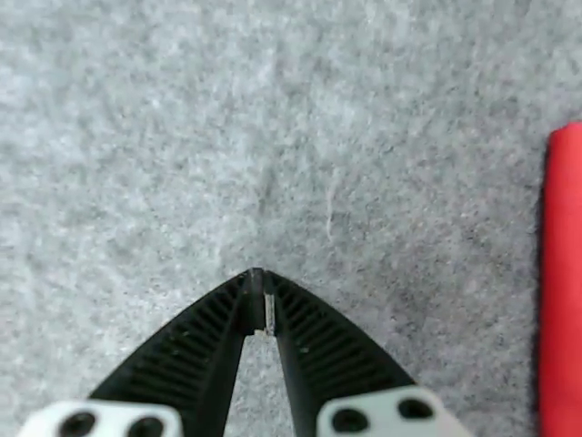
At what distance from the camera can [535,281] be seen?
0.130 meters

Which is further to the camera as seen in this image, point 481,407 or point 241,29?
point 481,407

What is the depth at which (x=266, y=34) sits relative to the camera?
0.110 meters

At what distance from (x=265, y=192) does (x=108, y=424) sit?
6.8 centimetres

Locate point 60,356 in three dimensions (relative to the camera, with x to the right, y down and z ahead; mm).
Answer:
(-67, 43, 126)

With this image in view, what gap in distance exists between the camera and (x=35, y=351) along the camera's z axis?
12.5 cm

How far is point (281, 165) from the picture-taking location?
117 millimetres

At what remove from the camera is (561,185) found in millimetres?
118

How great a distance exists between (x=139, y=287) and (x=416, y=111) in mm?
95

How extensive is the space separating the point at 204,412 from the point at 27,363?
0.078 m

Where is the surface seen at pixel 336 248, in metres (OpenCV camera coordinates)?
(0.017, 0.011, 0.123)

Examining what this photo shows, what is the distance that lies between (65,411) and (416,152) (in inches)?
4.10

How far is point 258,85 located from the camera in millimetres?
112

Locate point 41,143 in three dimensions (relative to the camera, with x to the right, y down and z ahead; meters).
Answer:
(-0.064, -0.019, 0.112)

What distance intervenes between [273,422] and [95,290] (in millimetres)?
71

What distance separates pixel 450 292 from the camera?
0.129 m

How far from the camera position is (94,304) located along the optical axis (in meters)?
0.123

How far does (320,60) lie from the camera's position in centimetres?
11.2
